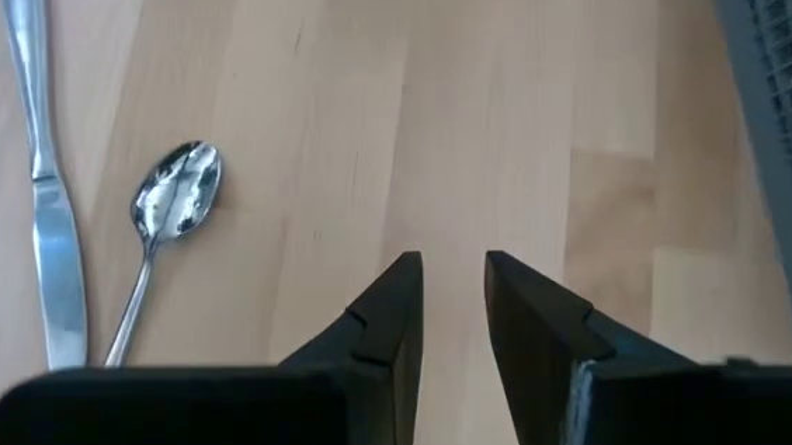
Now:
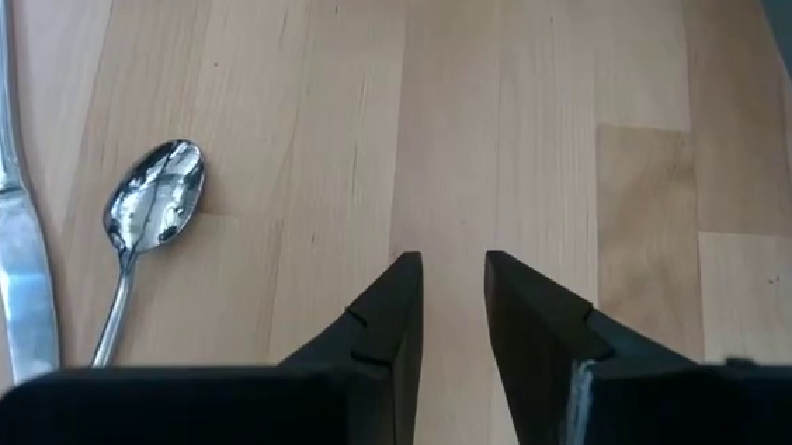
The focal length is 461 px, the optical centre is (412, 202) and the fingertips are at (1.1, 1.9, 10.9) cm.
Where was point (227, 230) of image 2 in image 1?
[239, 224]
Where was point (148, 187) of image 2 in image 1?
[170, 182]
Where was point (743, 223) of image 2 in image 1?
[693, 241]
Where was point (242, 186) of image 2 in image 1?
[254, 184]
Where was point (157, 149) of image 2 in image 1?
[179, 148]
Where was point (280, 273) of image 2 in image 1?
[285, 264]
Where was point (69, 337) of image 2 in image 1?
[96, 313]
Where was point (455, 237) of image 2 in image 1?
[442, 239]
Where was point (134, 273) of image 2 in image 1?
[155, 259]
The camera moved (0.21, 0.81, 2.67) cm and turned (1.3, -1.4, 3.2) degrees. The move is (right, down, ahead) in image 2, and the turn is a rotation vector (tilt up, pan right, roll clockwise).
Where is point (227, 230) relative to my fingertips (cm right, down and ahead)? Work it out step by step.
Match in image 1: (239, 224)
Lens distortion: small
Corrected for the turn = (239, 224) rotated by (-1.3, 1.4, -3.2) degrees = (253, 244)
Disparity in x = 253 - 227 = 26 px
Pixels from centre = 253 - 412 = -159 px
Depth = (focal length * move right - pixels from centre * move ahead) / disparity = (461 * 0.21 - (-159) * 2.67) / 26 = (96.81 - (-424.53)) / 26 = 521.34 / 26 = 20.1 cm
Right of the camera = (x - centre x) * depth / focal length = (227 - 412) * 20.1 / 461 = -8.1 cm
Down from the camera = (y - centre y) * depth / focal length = (230 - 202) * 20.1 / 461 = 1.2 cm
From the fingertips = (right, down, depth) - fingertips = (-8.1, 1.2, 20.1) - (1.1, 1.9, 10.9) = (-9.2, -0.7, 9.2) cm
Is that point where the fingertips would close? no
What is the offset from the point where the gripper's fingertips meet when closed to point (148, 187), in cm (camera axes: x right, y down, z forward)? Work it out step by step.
Match in image 1: (170, 182)
Lens distortion: small
Corrected for the turn = (170, 182) rotated by (-1.3, 1.4, -3.2) degrees = (184, 206)
Disparity in x = 184 - 148 = 36 px
Pixels from centre = 184 - 412 = -228 px
Depth = (focal length * move right - pixels from centre * move ahead) / disparity = (461 * 0.21 - (-228) * 2.67) / 36 = (96.81 - (-608.76)) / 36 = 705.57 / 36 = 19.6 cm
Right of the camera ~ -11.4 cm
Down from the camera ~ -0.6 cm
From the fingertips = (right, down, depth) - fingertips = (-11.4, -0.6, 19.6) - (1.1, 1.9, 10.9) = (-12.5, -2.5, 8.7) cm
Is that point where the fingertips would close? no
